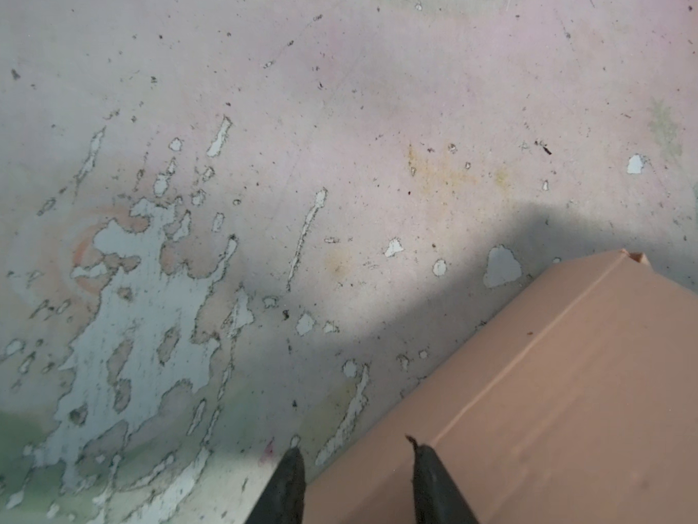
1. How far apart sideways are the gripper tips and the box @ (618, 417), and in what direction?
right 0.083 meters
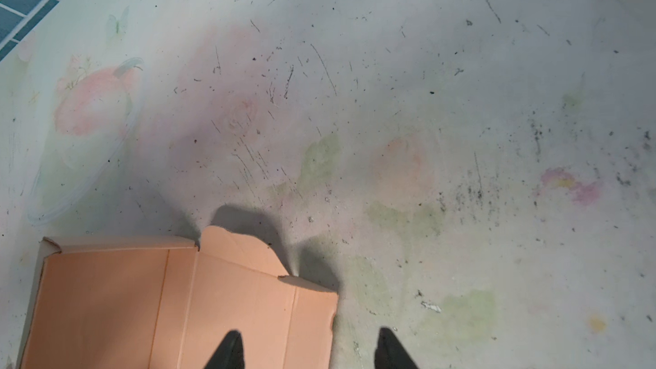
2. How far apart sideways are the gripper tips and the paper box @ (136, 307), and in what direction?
left 0.147 meters
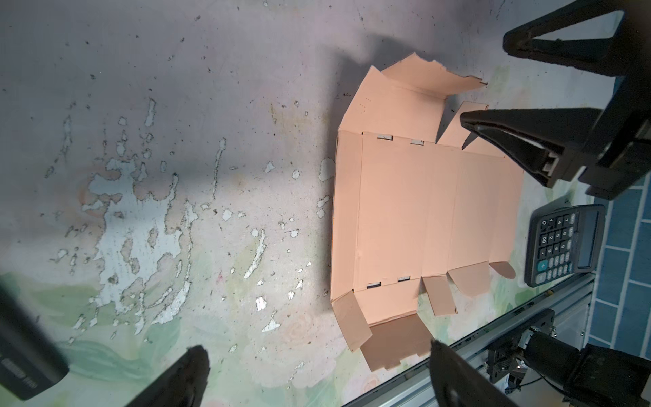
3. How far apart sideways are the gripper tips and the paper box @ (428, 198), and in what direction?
right 0.127 meters
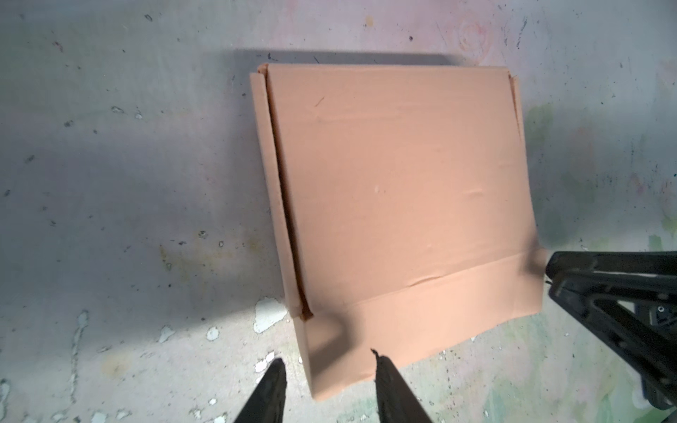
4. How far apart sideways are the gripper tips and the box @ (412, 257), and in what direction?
right 0.040 meters
